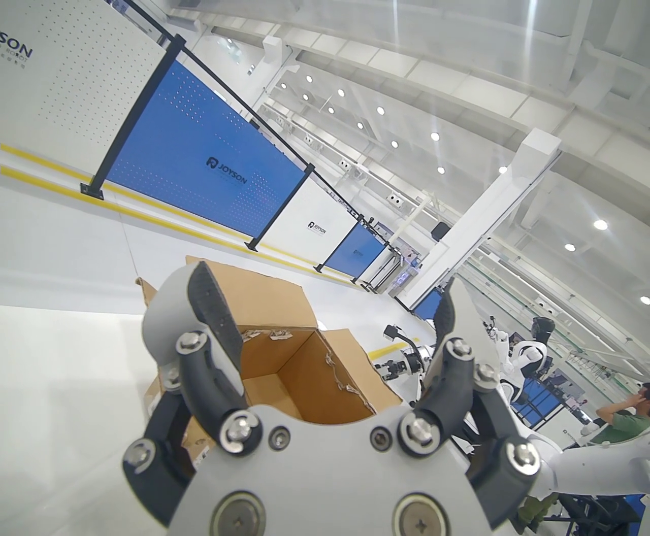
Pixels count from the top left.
> How far away does the surface at (386, 183) sit from the point where this was shot? Answer in metres.
8.72
> Can you tell how far the surface at (124, 77) is from the camera? Answer in metres.
1.34
> Depth estimate for the surface at (281, 104), please. Answer in metres.
9.38
> Which one is deeper in the image, the surface at (292, 320) or the surface at (526, 292)?
surface at (526, 292)
> Is the camera closer to the surface at (162, 71) than to the surface at (405, 175)? (yes/no)
yes
